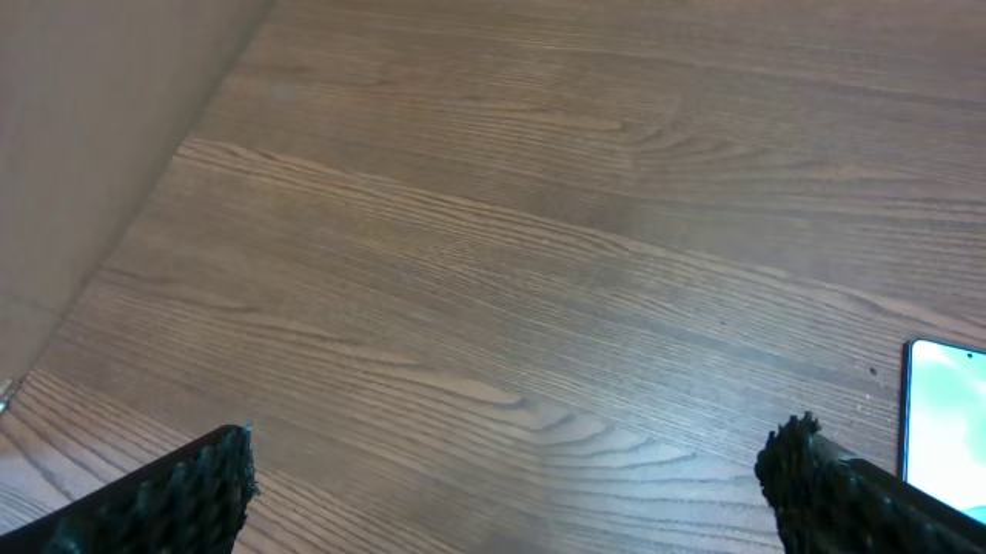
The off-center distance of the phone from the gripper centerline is 323 millimeters right.
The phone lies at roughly 356 millimeters from the camera.
